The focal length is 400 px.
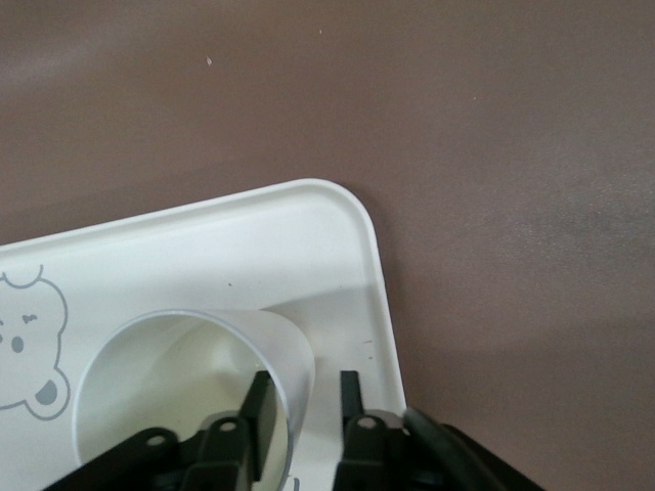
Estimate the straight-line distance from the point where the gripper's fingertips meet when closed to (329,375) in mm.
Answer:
39

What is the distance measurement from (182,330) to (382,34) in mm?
180

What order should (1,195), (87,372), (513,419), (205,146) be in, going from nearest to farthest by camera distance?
(87,372) < (513,419) < (205,146) < (1,195)

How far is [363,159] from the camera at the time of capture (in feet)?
0.672

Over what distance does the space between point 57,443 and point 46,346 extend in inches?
2.22

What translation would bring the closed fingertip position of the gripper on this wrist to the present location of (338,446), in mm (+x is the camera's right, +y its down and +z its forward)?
(15, 41, 35)

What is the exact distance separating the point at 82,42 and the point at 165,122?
7.7 cm

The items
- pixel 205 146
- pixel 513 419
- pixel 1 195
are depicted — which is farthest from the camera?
pixel 1 195

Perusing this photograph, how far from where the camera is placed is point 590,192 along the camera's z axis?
0.609ft

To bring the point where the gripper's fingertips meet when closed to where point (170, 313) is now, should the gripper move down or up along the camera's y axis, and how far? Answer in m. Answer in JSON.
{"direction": "up", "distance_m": 0.036}

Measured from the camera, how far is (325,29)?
21.1cm

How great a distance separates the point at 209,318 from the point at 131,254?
11.8cm

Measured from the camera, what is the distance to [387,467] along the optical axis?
0.305 feet

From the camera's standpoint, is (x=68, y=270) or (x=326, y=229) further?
(x=68, y=270)

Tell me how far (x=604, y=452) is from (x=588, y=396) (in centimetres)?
2.6

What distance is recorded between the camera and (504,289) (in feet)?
0.625

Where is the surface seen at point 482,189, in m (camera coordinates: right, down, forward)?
(0.075, -0.028, 0.194)

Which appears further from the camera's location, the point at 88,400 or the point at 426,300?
the point at 426,300

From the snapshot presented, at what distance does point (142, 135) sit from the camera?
0.746ft

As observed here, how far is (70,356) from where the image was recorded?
8.99 inches

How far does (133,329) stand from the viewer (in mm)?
147

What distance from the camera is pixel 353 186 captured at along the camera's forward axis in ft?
0.673

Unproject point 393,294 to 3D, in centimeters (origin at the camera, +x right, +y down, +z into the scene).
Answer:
(3.2, 2.4, 20.0)

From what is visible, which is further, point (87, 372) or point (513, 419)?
point (513, 419)

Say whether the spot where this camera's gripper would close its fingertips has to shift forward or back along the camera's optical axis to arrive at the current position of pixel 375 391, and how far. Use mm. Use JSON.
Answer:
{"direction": "forward", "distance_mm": 32}

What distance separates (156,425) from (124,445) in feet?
0.228

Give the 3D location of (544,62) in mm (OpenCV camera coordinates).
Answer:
(105, -90, 191)
